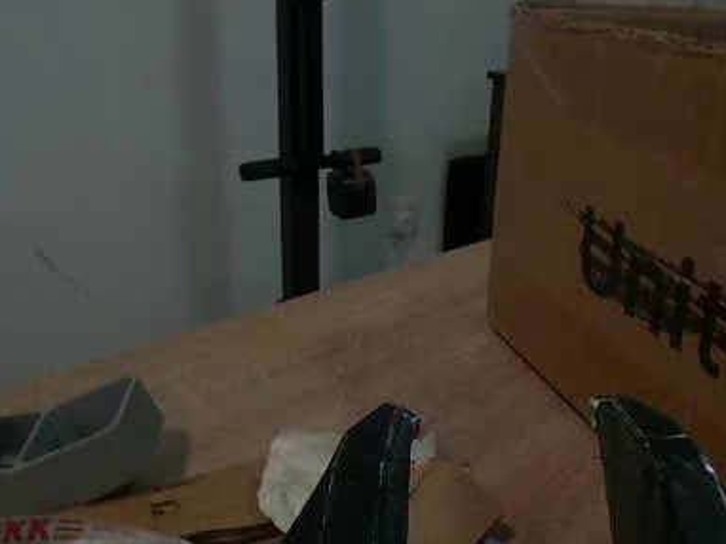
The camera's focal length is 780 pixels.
If you stretched a string from the spot at pixel [369, 343] straight to the spot at pixel [569, 92], how long would it be, in inches? Roughly 6.7 inches.
Out of the spot at pixel [369, 343] and the spot at pixel [616, 305], which one is the farther away? The spot at pixel [369, 343].
Check the photo: how much farther is the spot at pixel [614, 288] than the spot at pixel [453, 525], in inches? Roughly 1.9 inches.
The spot at pixel [582, 383] is how far from the camera, in inches? Roughly 14.0 inches.
